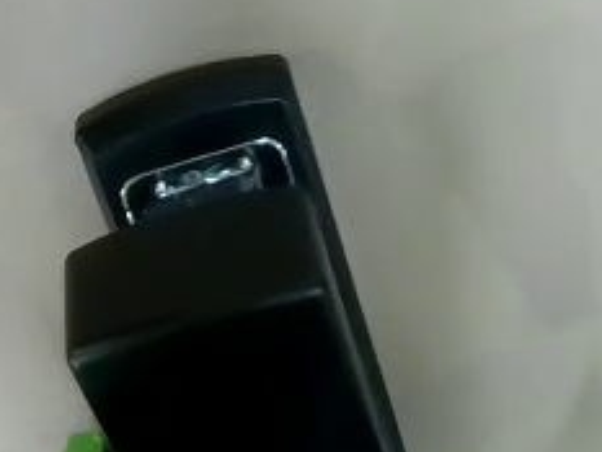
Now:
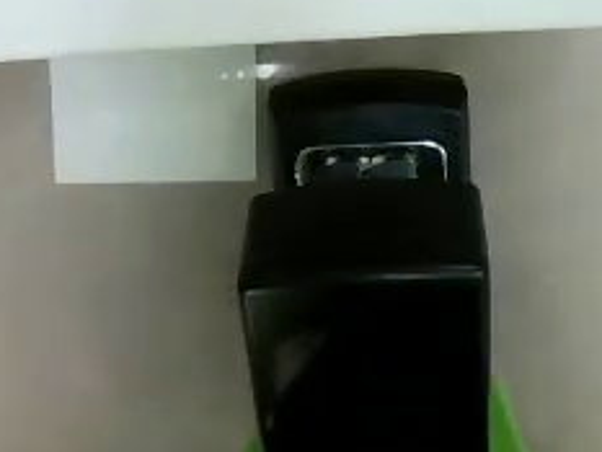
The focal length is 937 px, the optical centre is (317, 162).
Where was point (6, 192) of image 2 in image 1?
out of view
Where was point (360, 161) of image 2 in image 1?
moved
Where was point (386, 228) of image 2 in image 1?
on the gripper
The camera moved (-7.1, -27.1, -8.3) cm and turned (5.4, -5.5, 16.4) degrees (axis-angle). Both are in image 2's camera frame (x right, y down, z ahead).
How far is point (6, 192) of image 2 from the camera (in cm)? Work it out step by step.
In image 1: out of view, so can't triangulate
Estimated depth: about 16.1 cm
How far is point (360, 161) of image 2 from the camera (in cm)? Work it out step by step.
In image 1: it moved, so can't triangulate
Estimated depth: about 12.4 cm
